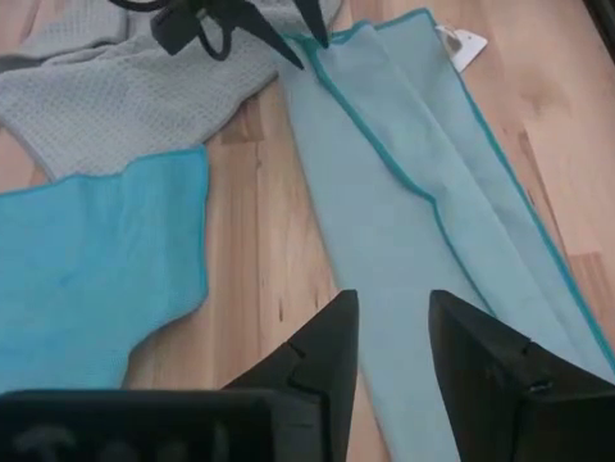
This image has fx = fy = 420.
**Judging by the photo, is the pale blue microfiber towel near column 431, row 223 left of the gripper fingertips or right of them?**
right

**If the gripper has to reach the white tag, which way should it move vertically in the image, up or down?**
up

**If a person nudged the white tag into line with the gripper, toward which side of the image would they nudge it?**
left

